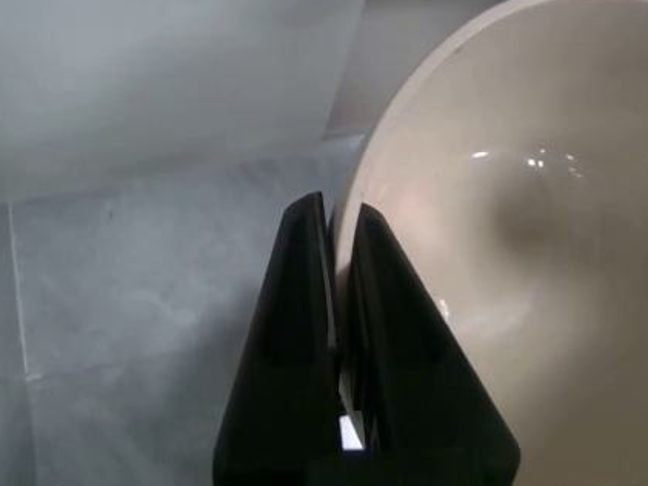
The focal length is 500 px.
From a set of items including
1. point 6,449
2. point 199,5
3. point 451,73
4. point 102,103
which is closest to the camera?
point 451,73

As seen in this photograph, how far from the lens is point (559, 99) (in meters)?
0.153

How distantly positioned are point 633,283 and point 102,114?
0.379m

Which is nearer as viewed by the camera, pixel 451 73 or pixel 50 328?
pixel 451 73

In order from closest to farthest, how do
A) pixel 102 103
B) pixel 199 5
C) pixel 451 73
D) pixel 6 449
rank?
pixel 451 73 < pixel 199 5 < pixel 102 103 < pixel 6 449

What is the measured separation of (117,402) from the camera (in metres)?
0.667

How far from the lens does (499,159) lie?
170mm

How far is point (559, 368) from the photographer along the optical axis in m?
0.170

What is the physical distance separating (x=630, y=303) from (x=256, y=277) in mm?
573

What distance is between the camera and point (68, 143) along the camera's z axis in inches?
17.18

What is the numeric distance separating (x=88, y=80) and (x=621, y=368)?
0.349 meters

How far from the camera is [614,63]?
0.140 metres

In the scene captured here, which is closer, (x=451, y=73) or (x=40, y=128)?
(x=451, y=73)

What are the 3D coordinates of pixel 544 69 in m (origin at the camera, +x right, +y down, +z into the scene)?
(0.062, -0.049, 0.143)

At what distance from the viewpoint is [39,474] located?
0.645 metres

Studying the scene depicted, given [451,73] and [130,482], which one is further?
[130,482]

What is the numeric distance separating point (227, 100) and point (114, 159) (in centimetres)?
15.5

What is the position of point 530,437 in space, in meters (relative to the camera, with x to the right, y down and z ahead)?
(0.064, 0.061, 0.160)

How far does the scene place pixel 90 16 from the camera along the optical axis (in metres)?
0.272

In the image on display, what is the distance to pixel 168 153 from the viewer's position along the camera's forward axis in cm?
51.8

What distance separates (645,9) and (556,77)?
0.090ft

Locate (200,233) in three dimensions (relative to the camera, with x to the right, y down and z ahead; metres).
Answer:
(-0.176, -0.015, 0.704)

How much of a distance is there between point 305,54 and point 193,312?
0.427 m
